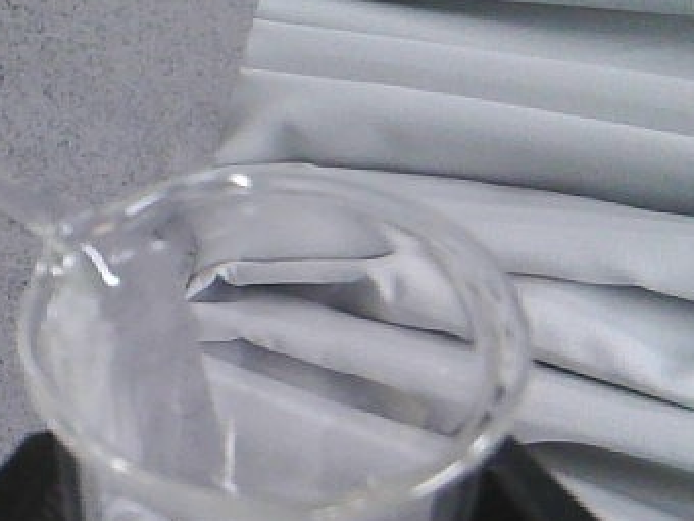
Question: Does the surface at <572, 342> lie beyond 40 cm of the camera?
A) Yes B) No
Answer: A)

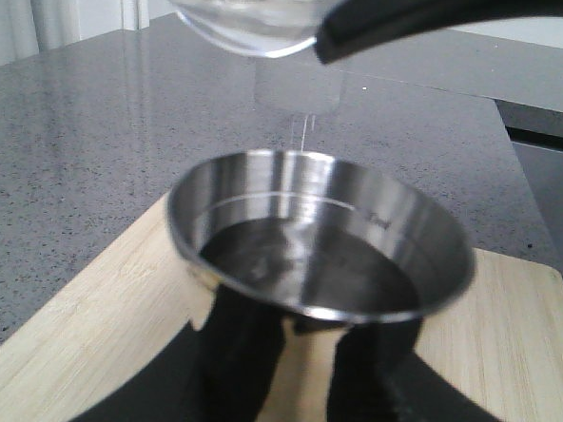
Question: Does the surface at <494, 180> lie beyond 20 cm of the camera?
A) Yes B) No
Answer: A)

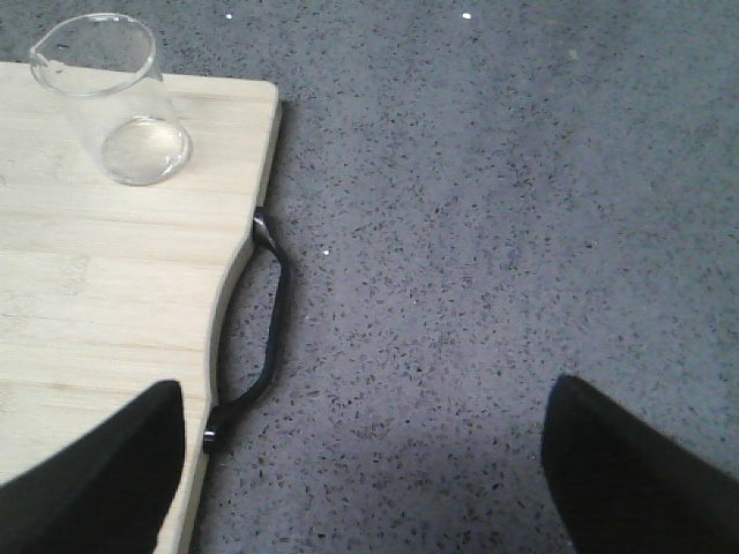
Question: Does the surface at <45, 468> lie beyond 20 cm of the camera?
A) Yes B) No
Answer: B)

